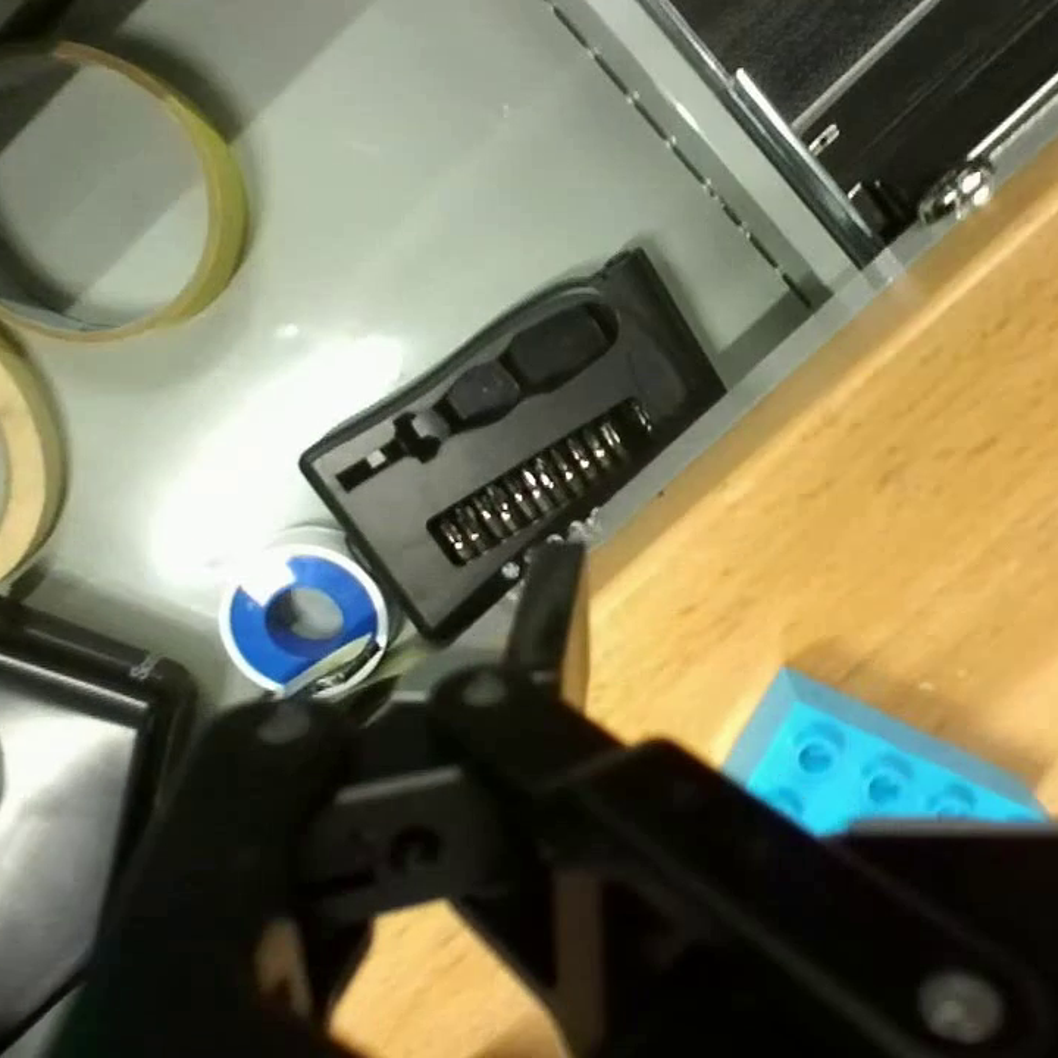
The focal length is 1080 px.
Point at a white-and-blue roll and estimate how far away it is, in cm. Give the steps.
Location: (282, 659)
Edges: (258, 555), (348, 688)
Size in the image = sqrt((348 - 258)**2 + (688 - 555)**2) = 161 px
Physical size ~ 5.3 cm
Distance = focal length * physical size / size in the image = 1080 * 5.3 / 161 = 35.6 cm
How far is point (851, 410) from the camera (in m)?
0.217
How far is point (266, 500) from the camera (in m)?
0.364
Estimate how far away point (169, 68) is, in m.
0.329
